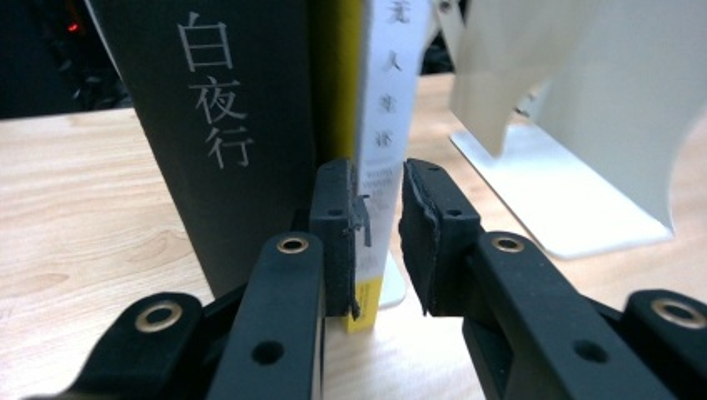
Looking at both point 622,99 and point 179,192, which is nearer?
point 179,192

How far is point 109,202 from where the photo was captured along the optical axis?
0.23 meters

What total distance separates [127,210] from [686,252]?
333 millimetres

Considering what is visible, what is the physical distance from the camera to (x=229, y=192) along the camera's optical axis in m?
0.09

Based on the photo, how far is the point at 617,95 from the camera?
23.6 cm

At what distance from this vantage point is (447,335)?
166mm

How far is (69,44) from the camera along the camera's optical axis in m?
1.33

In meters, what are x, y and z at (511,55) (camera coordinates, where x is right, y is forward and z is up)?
(0.094, 0.216, 0.087)

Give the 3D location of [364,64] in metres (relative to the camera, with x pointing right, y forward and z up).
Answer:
(0.002, 0.083, 0.031)

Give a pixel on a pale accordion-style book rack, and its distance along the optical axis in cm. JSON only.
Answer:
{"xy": [582, 125], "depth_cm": 26.6}

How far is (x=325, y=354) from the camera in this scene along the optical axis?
0.16 meters

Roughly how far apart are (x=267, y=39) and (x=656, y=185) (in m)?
0.25

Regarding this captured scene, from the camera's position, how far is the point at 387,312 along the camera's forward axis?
17.4 centimetres

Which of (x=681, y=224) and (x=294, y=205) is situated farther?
(x=681, y=224)

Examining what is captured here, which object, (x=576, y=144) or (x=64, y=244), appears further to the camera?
(x=576, y=144)

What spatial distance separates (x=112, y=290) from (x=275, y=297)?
0.16 m

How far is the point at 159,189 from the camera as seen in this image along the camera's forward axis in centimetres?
23.6
